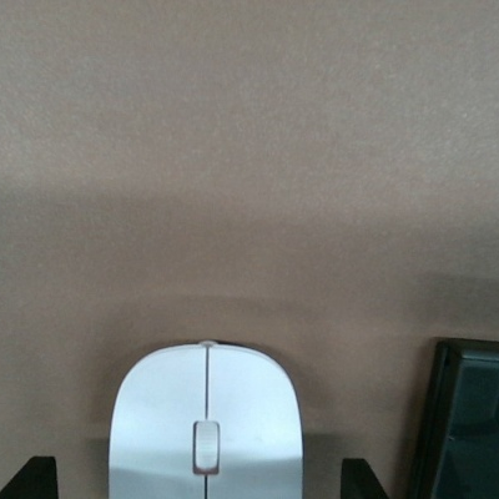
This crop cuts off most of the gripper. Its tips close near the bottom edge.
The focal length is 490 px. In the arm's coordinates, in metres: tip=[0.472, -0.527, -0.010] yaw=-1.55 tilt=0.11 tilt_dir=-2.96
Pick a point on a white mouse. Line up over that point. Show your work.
White mouse: pixel (207, 474)
Going straight down, the gripper lands at: (199, 487)
Gap right in the image ≈ 0.003 m
Gap up in the image ≈ 0.021 m
Image right, in the arm's axes = (cos(yaw), sin(yaw)) = (cos(-1.55), sin(-1.55)) = (0.021, -1.000)
Image up, in the arm's axes = (-sin(yaw), cos(yaw)) = (1.000, 0.021)
Move = gap right * image right + gap up * image up = 0.003 * (0.021, -1.000) + 0.021 * (1.000, 0.021) = (0.021, -0.003) m
New position = tip + move = (0.472, -0.527) + (0.021, -0.003) = (0.493, -0.530) m
Distance to move = sqrt(0.021^2 + (-0.003)^2) = 0.021 m
Lined up already (within 0.02 m)? 0.021 >= 0.02, so no
